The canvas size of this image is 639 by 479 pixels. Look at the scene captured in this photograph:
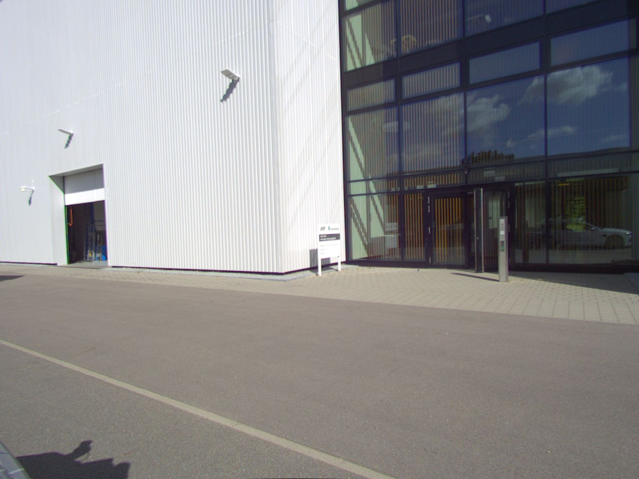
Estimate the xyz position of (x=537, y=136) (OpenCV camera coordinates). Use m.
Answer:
(6.09, -2.81, 11.46)

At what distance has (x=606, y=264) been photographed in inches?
511

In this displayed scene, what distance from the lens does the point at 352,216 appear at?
15.2m

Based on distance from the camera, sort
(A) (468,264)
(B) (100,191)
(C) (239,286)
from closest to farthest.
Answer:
(C) (239,286) → (A) (468,264) → (B) (100,191)

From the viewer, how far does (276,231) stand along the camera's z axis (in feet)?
37.7

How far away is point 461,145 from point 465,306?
6948mm

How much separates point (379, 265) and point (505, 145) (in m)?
5.30

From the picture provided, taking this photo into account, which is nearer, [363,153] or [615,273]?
[615,273]

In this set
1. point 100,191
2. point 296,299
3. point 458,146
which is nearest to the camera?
point 296,299

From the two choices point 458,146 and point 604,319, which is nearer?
point 604,319

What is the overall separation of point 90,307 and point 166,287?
7.46 ft

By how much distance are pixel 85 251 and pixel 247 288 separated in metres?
17.7

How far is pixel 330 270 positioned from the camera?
514 inches

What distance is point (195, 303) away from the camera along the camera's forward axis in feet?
27.3

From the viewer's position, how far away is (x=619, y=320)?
5699 mm

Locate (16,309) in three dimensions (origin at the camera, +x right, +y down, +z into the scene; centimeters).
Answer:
(-680, 152, 863)

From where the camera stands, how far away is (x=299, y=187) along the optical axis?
12209 mm

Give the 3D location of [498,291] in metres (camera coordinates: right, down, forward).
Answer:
(3.64, 1.04, 8.34)

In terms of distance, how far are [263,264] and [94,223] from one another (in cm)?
1578

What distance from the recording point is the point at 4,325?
710 centimetres

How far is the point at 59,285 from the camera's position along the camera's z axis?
482 inches

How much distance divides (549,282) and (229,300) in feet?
23.7
